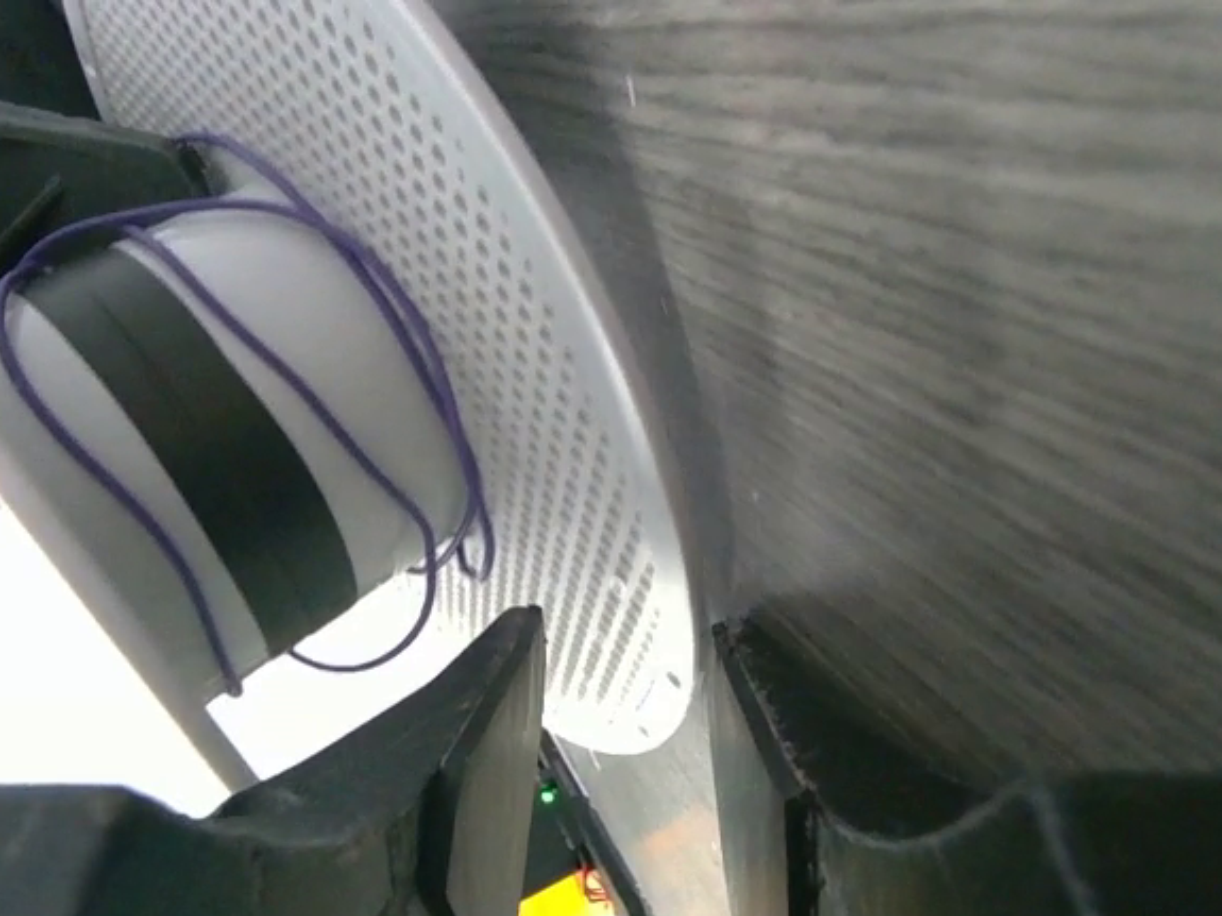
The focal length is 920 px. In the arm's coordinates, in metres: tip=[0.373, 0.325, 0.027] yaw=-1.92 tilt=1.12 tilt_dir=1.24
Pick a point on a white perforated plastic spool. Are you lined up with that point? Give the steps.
White perforated plastic spool: pixel (336, 79)
Where the gripper would land, going straight down: (622, 632)
Error right in the image ≈ -0.066 m
Error up in the image ≈ 0.064 m
Image right, in the arm's axes = (cos(yaw), sin(yaw)) = (cos(-1.92), sin(-1.92)) = (-0.342, -0.940)
Image up, in the arm's axes = (-sin(yaw), cos(yaw)) = (0.940, -0.342)
Move = error right · image right + error up · image up = -0.066 · (-0.342, -0.940) + 0.064 · (0.940, -0.342) = (0.083, 0.040) m
Goal = tip + move = (0.373, 0.325) + (0.083, 0.040) = (0.456, 0.365) m
Length of the move = √(0.083² + 0.040²) = 0.092 m
Lined up (within 0.02 m)? 0.092 ≥ 0.02, so no
